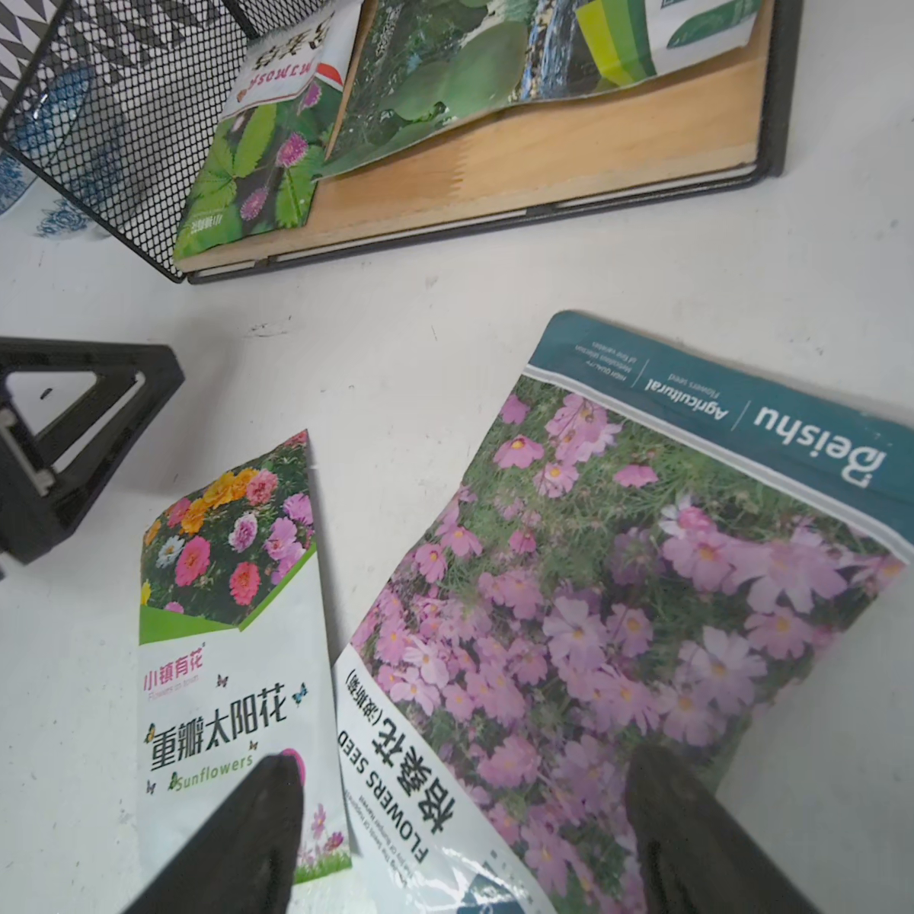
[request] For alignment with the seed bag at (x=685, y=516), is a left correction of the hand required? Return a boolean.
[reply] False
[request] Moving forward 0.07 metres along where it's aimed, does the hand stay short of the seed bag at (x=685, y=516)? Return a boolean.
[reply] False
